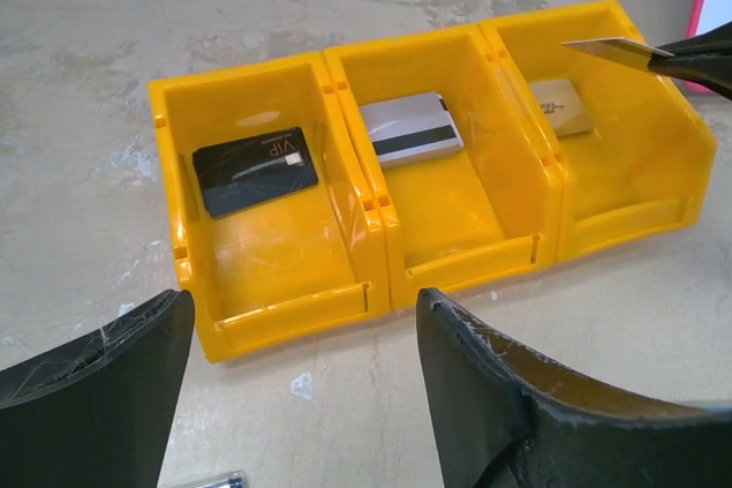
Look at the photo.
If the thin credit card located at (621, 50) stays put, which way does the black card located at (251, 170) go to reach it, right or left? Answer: Right
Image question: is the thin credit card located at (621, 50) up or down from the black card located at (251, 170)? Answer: Up
